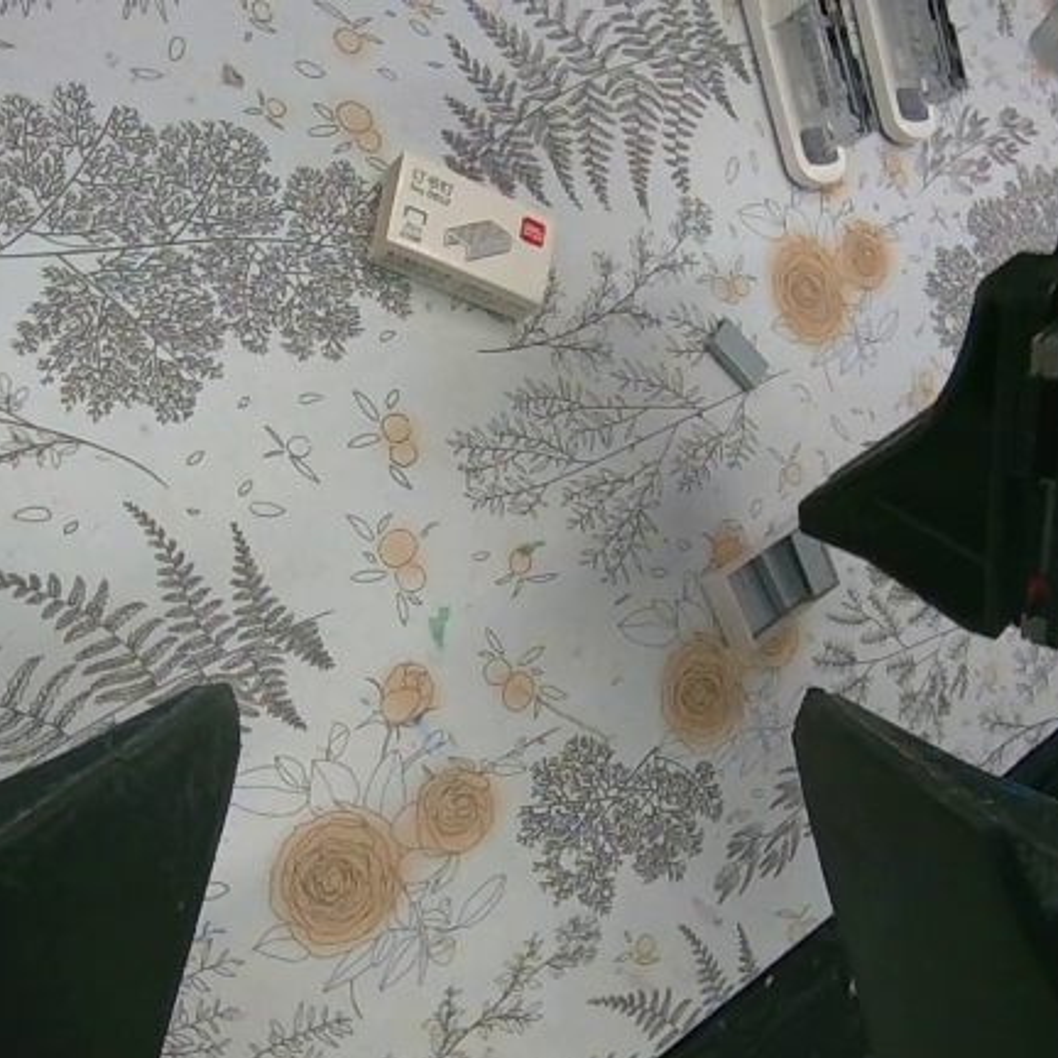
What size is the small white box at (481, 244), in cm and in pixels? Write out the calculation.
Physical span ≈ 5.6 cm
Opposite edges: (379, 202), (547, 271)
Span in the image = √((547 - 379)² + (271 - 202)²) = 182 px
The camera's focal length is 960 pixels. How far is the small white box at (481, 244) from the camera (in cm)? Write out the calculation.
Distance from the camera = focal length × physical span / span in the image = 960 × 5.6 / 182 = 29.5 cm
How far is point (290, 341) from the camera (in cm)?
27.7
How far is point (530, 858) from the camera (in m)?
0.31
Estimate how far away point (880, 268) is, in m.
0.41
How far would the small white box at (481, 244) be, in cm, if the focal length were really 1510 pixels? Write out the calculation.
Distance from the camera = focal length × physical span / span in the image = 1510 × 5.6 / 182 = 46.5 cm
